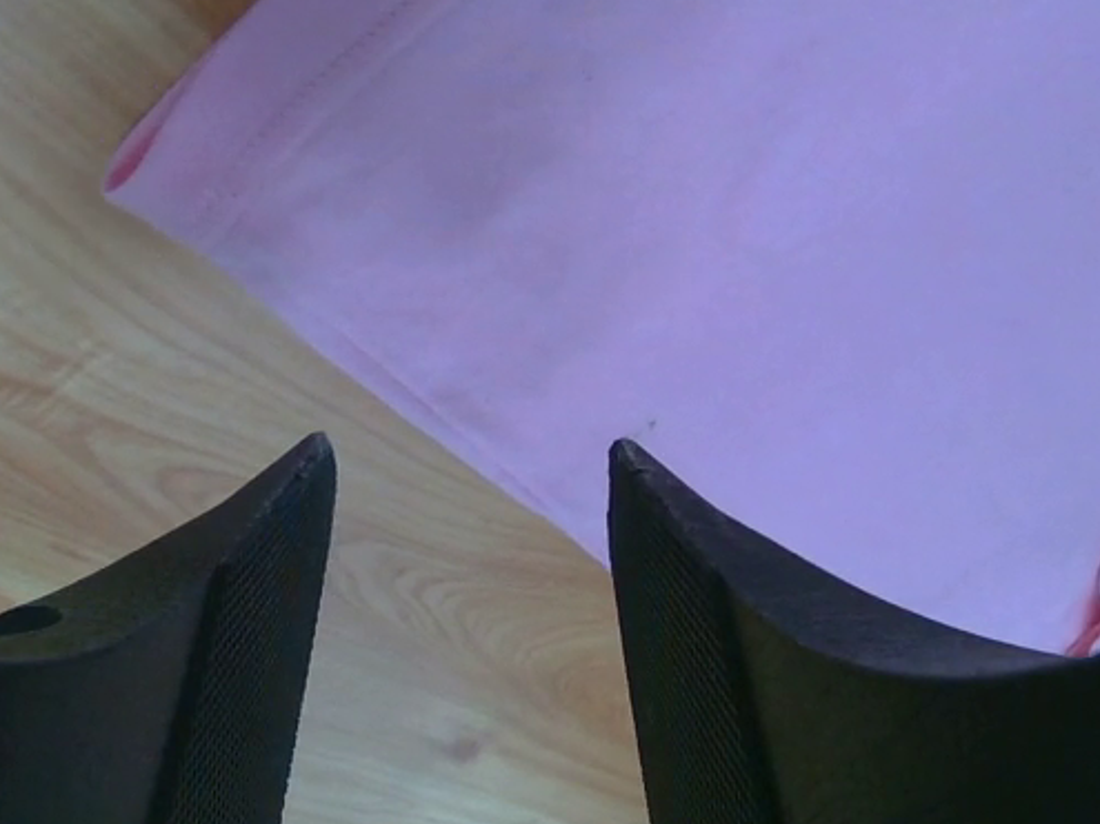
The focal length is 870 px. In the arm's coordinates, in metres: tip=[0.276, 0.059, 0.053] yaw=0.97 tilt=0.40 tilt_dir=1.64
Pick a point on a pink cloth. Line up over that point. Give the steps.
Pink cloth: at (730, 136)
Going straight down, the gripper lands at: (403, 323)
Offset right in the picture ≈ 0.071 m
Offset up in the picture ≈ 0.034 m
Picture right, in the arm's axes = (cos(yaw), sin(yaw)) = (cos(0.97), sin(0.97)) = (0.565, 0.825)
Picture up, in the arm's axes = (-sin(yaw), cos(yaw)) = (-0.825, 0.565)
Move = offset right × picture right + offset up × picture up = 0.071 × (0.565, 0.825) + 0.034 × (-0.825, 0.565) = (0.012, 0.078) m
Target = tip + move = (0.276, 0.059) + (0.012, 0.078) = (0.288, 0.137) m
Length of the move = √(0.012² + 0.078²) = 0.079 m
Lined up already (within 0.02 m)? 0.079 ≥ 0.02, so no
